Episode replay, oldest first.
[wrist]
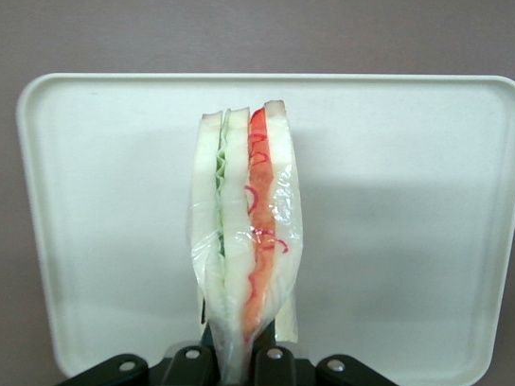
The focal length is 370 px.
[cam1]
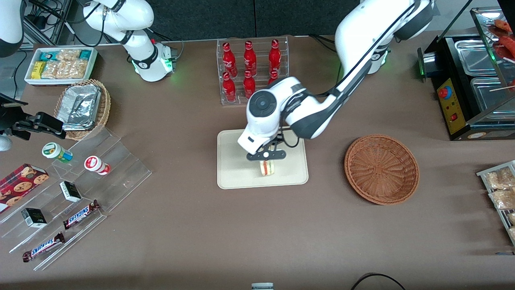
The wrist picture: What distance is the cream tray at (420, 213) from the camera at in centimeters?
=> Depth: 28.8 cm.
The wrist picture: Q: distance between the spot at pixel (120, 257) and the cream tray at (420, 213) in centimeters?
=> They're about 24.9 cm apart.
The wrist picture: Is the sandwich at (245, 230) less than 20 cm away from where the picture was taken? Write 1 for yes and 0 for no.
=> 1
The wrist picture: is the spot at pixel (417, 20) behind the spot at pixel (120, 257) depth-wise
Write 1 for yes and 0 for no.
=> 0
